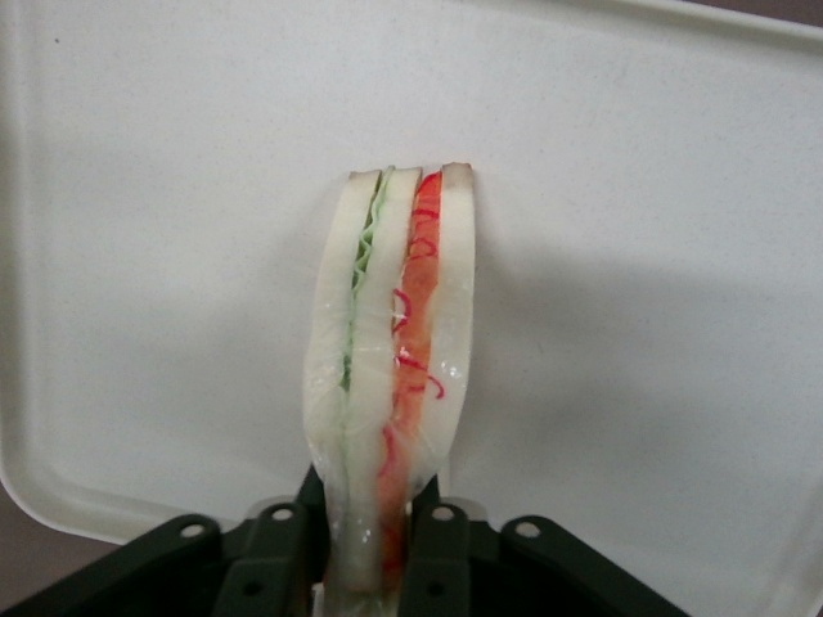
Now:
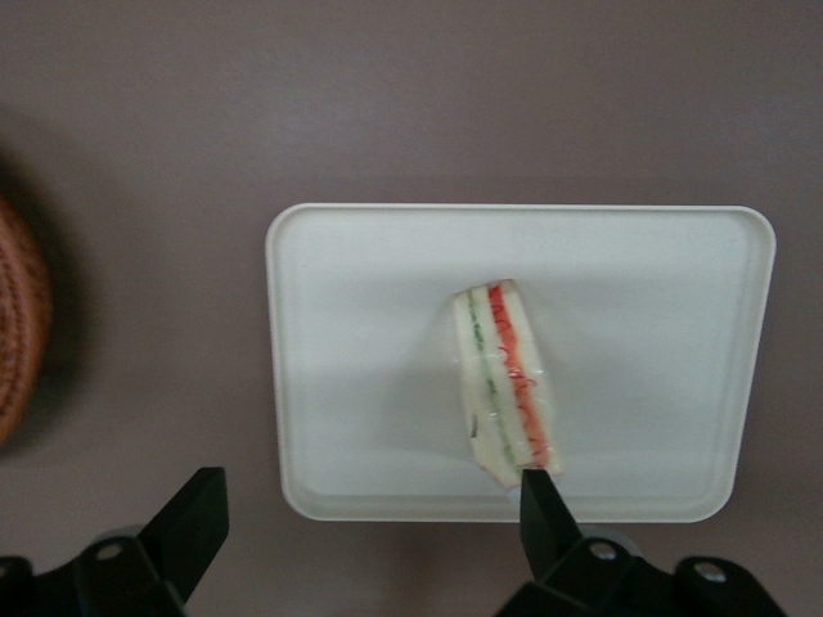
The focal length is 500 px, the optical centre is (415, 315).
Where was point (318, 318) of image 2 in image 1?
[90, 164]
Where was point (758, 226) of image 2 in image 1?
out of view
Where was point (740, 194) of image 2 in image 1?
out of view
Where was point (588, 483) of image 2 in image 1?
hidden
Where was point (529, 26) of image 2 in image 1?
out of view
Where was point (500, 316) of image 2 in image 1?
[422, 225]
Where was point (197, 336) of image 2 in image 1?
out of view
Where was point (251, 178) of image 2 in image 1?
out of view
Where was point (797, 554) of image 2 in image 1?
out of view
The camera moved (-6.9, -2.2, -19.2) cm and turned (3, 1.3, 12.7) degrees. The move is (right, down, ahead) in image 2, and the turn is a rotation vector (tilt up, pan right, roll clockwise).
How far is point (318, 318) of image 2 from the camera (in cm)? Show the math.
Same point in image 1: (90, 164)
Lens distortion: small
With the camera's turn undone = (90, 164) rotated by (-3, -1.3, -12.7) degrees = (55, 266)
Shift in x = 55 - 318 = -263 px
Pixels from centre = 55 - 415 = -360 px
Depth = (focal length * move right - pixels from centre * move ahead) / shift = (500 * (-6.9) - (-360) * (-19.2)) / (-263) = (-3450 - 6912) / (-263) = -10362 / (-263) = 39.4 cm
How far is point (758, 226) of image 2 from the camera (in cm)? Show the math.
Same point in image 1: out of view, so can't triangulate
Depth ≈ 37.1 cm
